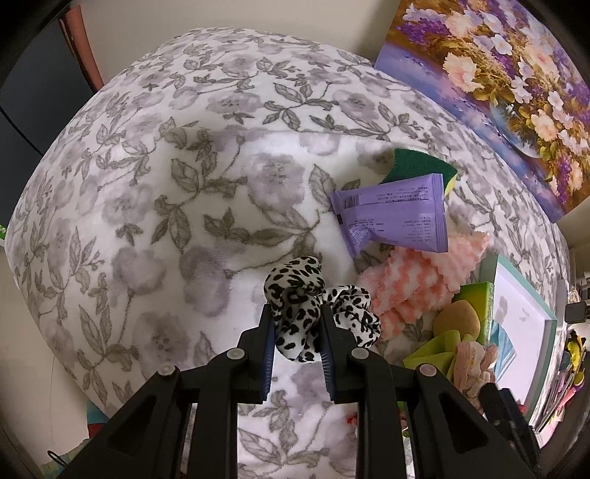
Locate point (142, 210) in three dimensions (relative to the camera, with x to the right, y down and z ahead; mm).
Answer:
(-159, -44, 195)

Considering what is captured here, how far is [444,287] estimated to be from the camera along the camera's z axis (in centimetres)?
16.7

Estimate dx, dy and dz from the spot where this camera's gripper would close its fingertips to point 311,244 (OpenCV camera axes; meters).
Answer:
(0.016, -0.043, 0.074)

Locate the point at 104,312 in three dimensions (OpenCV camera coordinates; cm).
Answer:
(-19.4, 6.1, 16.4)

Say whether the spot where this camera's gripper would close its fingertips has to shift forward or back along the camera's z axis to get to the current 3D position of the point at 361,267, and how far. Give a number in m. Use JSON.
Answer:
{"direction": "forward", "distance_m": 0.073}

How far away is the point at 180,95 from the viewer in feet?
0.802

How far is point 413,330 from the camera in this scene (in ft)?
0.630

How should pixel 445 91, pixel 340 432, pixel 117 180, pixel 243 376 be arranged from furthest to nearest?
pixel 445 91 → pixel 117 180 → pixel 340 432 → pixel 243 376

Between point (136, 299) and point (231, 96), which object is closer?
point (136, 299)

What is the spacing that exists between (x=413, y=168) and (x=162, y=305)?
11.02 inches

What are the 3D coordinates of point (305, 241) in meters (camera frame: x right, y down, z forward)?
(0.010, -0.010, 0.204)

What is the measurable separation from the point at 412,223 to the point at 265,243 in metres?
0.125

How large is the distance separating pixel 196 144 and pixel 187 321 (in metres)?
0.188

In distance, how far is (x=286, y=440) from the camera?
0.505 feet

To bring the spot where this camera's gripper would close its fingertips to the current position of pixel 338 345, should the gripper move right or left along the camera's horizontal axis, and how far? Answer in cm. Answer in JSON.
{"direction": "right", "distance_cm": 1.8}

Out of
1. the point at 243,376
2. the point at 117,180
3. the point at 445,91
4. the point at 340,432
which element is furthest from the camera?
the point at 445,91

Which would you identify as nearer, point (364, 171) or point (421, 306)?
point (421, 306)

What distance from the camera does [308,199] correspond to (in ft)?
0.706

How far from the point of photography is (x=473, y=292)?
0.566 ft

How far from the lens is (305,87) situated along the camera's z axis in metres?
0.265

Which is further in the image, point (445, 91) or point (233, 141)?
point (445, 91)

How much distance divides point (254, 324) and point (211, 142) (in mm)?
195

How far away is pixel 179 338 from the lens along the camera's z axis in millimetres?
170

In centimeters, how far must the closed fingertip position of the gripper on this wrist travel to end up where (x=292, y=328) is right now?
2.7

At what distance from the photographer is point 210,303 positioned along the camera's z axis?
0.596ft

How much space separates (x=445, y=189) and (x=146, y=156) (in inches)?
13.06

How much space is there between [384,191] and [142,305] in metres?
0.234
